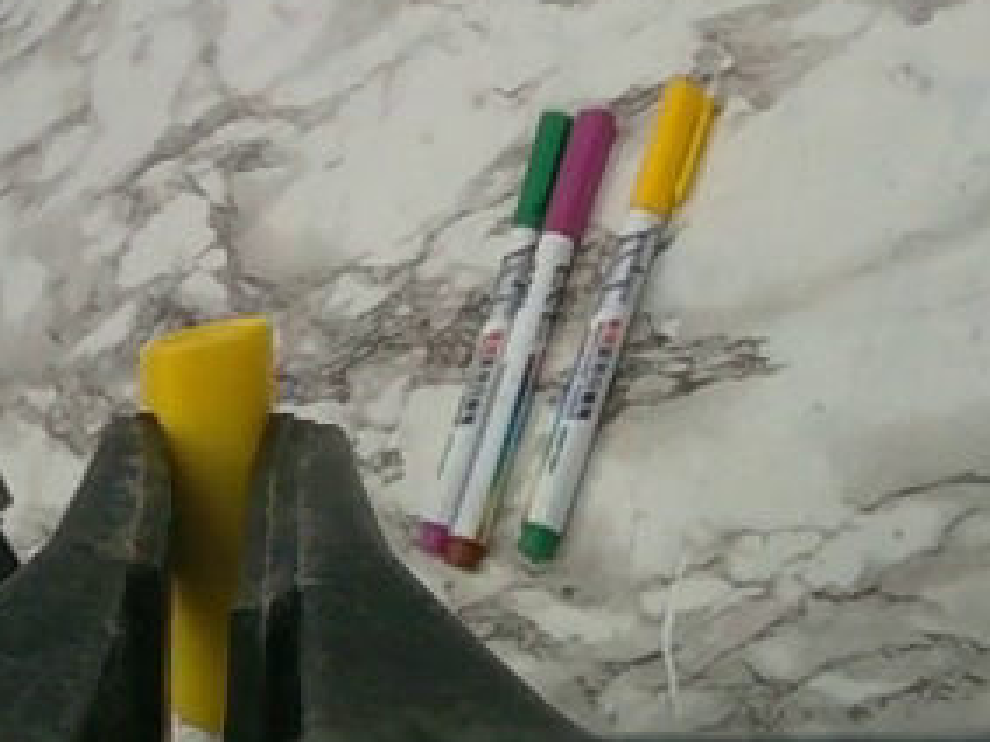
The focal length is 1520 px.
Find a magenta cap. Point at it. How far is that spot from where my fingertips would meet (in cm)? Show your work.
Where the fingertips would meet: pixel (235, 454), depth ≈ 14.9 cm
Magenta cap: pixel (585, 152), depth ≈ 44.6 cm
Forward = object depth - fingertip depth = 44.6 - 14.9 = 29.7 cm
Right of the fingertips ≈ 8.9 cm
Down from the fingertips ≈ -5.2 cm
Straight-line distance = √(forward² + right² + down²) = √(29.7² + 8.9² + (-5.2)²) = 31.4 cm
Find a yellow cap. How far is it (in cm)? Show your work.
Location: (680, 117)
Edges: (655, 210), (694, 83)
Size in the image = √((694 - 655)² + (210 - 83)²) = 133 px
Physical size ≈ 3.8 cm
Depth = focal length · physical size / size in the image = 1520 · 3.8 / 133 = 43.4 cm
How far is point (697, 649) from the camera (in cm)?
35.4
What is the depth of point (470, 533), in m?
0.41
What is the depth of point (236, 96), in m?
0.62
